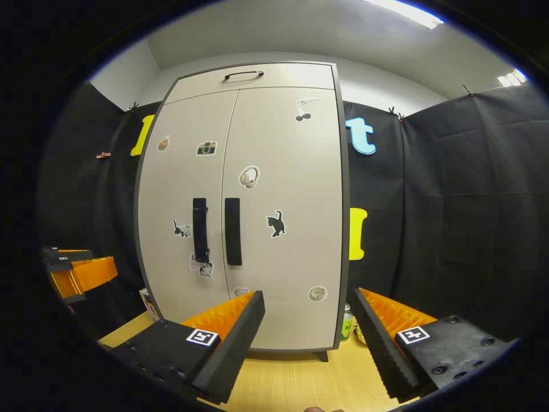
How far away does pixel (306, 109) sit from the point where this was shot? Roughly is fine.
38 cm
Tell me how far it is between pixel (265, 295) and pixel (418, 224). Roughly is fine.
93 cm
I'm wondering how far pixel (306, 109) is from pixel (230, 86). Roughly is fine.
24 cm
